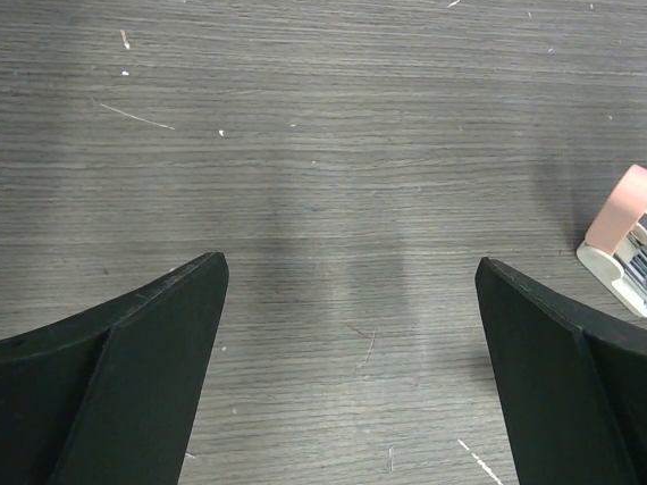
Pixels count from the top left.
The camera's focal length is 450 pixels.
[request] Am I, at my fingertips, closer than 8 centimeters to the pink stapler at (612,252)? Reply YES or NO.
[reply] NO
